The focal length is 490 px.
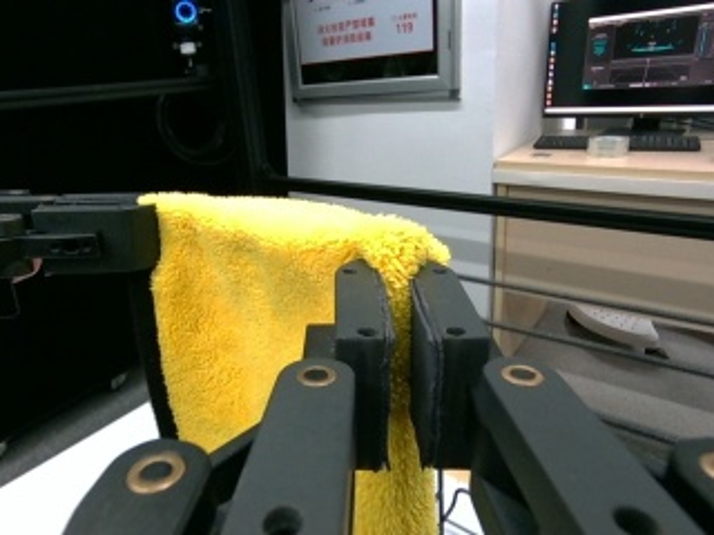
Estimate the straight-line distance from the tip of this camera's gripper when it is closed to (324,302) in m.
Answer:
0.025

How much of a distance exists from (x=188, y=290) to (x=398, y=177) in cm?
146.8

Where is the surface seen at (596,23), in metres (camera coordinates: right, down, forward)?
(0.739, -0.753, 1.494)

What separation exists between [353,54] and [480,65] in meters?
0.423

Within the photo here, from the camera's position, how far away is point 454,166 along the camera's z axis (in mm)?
1472

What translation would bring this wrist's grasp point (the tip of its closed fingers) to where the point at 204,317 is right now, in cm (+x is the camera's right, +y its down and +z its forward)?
(-6.4, 1.2, 6.8)

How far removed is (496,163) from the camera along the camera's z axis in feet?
4.617

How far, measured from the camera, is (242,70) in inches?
57.13

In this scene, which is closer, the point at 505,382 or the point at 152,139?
the point at 505,382

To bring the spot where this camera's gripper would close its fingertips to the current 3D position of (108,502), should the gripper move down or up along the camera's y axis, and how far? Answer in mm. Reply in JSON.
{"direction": "down", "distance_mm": 18}

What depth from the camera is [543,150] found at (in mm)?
1469

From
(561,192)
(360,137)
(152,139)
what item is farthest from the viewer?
(360,137)

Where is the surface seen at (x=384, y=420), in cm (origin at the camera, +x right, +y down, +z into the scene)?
(0.5, 2.5, 7.9)

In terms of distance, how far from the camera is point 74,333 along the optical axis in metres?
1.563

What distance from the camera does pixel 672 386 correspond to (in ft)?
5.079

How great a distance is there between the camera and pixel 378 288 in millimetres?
94

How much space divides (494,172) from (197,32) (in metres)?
0.974

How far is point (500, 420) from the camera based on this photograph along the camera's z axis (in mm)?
64

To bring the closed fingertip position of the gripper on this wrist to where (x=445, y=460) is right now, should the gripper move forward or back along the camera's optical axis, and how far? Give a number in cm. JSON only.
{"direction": "back", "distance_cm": 3.1}

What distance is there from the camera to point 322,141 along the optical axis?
1735 mm

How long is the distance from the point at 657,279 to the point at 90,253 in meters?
1.434

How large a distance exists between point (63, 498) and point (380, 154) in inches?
52.08

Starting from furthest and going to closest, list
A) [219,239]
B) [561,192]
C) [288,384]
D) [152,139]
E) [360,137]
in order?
[360,137] > [152,139] > [561,192] > [219,239] > [288,384]

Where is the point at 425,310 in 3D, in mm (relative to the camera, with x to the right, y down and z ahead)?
(12, 8, 88)

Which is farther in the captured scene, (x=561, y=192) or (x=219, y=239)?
(x=561, y=192)

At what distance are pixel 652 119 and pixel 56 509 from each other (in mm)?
1809
